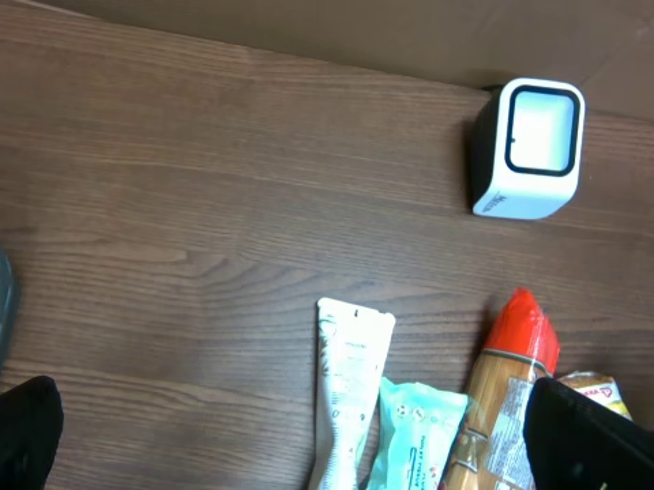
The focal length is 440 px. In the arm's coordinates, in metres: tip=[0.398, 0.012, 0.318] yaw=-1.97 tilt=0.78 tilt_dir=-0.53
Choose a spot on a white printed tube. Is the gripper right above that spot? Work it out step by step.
White printed tube: pixel (356, 328)
Going straight down, the gripper lands at: (239, 393)
Error right in the picture: about 0.106 m
Error up in the picture: about 0.059 m
Picture right, in the arm's axes = (cos(yaw), sin(yaw)) = (cos(-1.97), sin(-1.97)) = (-0.389, -0.921)
Picture up, in the arm's axes = (-sin(yaw), cos(yaw)) = (0.921, -0.389)
Move = error right * picture right + error up * picture up = 0.106 * (-0.389, -0.921) + 0.059 * (0.921, -0.389) = (0.013, -0.121) m
New position = tip + move = (0.398, 0.012) + (0.013, -0.121) = (0.411, -0.109) m
Length of the move = sqrt(0.013^2 + (-0.121)^2) = 0.122 m
Lined up (within 0.02 m)? 0.122 >= 0.02, so no
